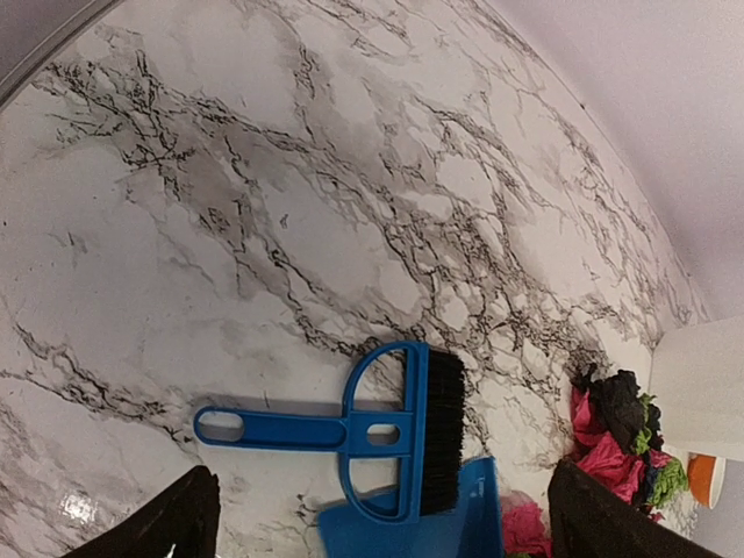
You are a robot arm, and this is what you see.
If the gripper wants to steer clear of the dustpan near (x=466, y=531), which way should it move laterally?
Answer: Left.
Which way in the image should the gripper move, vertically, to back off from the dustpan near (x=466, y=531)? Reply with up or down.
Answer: Up.
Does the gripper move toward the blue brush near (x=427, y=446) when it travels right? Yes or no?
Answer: Yes.
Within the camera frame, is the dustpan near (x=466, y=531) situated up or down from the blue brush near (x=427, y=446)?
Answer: Down.
